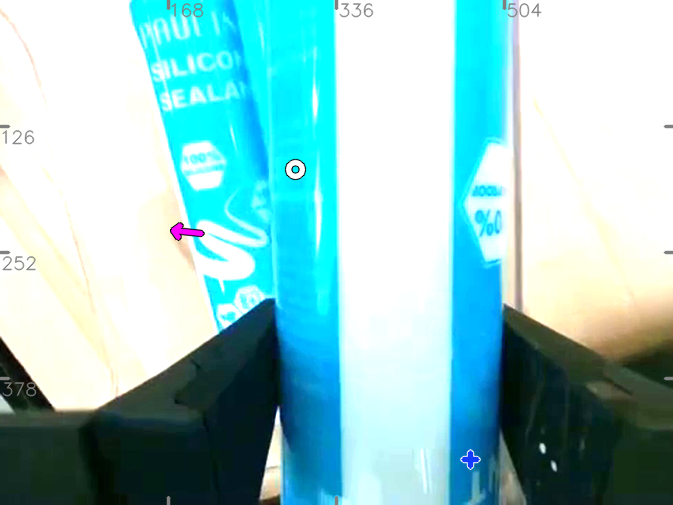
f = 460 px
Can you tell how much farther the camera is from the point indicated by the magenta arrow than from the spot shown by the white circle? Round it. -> 20 cm
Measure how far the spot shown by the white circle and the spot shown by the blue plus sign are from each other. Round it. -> 6 cm
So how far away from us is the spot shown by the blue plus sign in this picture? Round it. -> 8 cm
